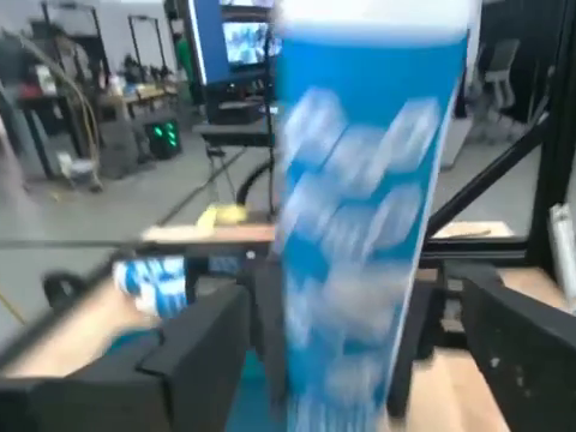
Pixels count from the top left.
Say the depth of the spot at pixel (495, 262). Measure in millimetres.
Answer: Roughly 593 mm
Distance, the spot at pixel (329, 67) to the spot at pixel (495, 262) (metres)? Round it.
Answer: Roughly 0.61 m
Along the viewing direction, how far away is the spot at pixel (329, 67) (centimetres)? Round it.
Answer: Roughly 8 cm
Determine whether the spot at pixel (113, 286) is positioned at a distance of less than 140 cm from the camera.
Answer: Yes
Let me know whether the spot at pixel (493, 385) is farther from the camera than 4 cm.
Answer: Yes
